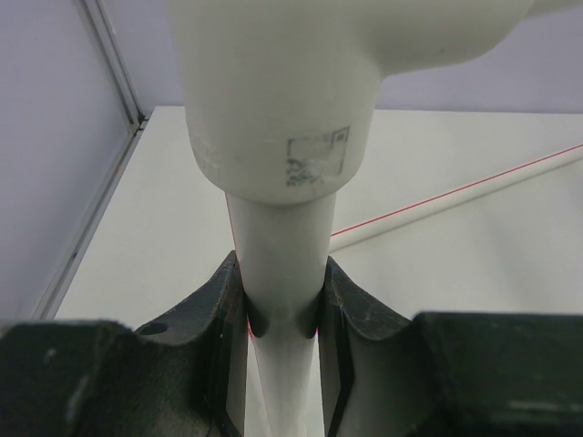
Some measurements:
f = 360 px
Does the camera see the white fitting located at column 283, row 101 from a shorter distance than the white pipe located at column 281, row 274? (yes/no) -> Yes
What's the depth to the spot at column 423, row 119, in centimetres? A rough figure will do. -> 65 centimetres
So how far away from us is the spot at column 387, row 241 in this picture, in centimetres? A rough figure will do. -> 48 centimetres
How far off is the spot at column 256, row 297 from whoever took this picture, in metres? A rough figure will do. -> 0.11 metres
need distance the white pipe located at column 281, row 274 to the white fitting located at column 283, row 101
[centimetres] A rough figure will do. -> 5 centimetres
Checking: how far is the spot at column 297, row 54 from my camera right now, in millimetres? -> 53 millimetres
